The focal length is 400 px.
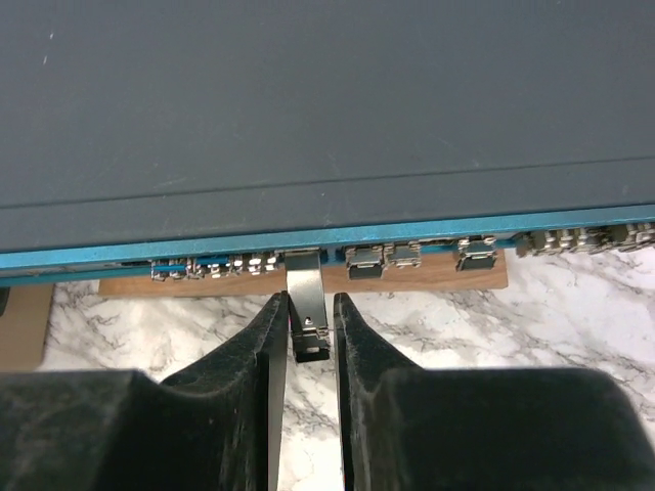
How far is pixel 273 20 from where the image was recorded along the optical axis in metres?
0.145

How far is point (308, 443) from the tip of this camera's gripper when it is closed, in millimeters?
307

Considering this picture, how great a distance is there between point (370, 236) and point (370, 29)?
77 mm

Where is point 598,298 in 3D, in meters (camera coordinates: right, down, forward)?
(0.281, 0.052, 0.418)

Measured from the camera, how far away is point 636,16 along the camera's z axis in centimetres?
14.2

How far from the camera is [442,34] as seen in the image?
14.2 centimetres

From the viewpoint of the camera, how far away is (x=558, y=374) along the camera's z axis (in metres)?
0.034

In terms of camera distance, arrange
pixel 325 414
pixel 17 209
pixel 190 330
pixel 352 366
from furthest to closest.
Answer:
pixel 190 330, pixel 325 414, pixel 17 209, pixel 352 366

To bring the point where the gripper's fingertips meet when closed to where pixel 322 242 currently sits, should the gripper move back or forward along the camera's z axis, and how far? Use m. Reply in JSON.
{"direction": "back", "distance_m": 0.022}

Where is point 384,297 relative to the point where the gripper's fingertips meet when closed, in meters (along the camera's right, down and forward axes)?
(0.063, 0.033, 0.282)

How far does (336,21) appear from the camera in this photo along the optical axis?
14.4 centimetres

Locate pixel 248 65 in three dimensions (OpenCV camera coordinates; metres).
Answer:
(-0.029, -0.064, 0.141)

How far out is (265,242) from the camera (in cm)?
12.8

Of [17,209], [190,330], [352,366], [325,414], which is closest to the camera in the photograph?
[352,366]

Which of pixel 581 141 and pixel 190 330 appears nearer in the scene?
pixel 581 141

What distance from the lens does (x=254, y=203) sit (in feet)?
0.425

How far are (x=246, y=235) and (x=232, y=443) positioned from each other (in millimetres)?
66

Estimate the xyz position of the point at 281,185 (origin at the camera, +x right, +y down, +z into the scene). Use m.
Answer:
(-0.016, -0.020, 0.131)

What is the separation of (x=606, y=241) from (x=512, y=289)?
0.298m

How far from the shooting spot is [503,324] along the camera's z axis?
417 millimetres

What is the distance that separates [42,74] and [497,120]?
161mm

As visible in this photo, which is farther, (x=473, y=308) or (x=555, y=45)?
(x=473, y=308)

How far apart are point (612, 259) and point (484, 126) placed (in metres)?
0.390

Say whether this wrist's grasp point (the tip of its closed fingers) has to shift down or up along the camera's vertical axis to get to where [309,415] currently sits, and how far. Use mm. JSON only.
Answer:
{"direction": "down", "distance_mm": 151}

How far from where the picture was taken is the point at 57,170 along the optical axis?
13.3 cm

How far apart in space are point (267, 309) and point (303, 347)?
0.025m

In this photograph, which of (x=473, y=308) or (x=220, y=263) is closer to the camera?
(x=220, y=263)
